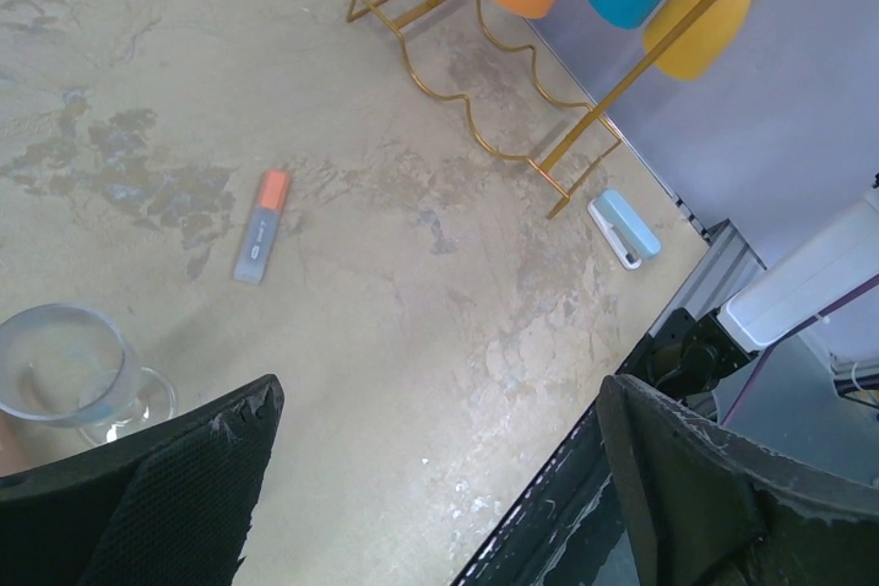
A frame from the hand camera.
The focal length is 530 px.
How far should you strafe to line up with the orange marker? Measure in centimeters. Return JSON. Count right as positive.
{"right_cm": -19.4}
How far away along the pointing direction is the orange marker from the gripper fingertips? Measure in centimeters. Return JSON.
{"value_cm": 30.1}
